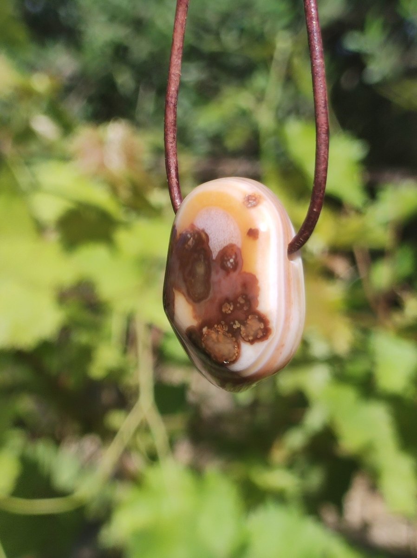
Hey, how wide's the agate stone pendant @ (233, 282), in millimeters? It measures about 20mm.
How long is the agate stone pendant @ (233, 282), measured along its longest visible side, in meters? Around 0.030m long.
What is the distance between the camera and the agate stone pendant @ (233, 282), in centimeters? Around 10.7cm.
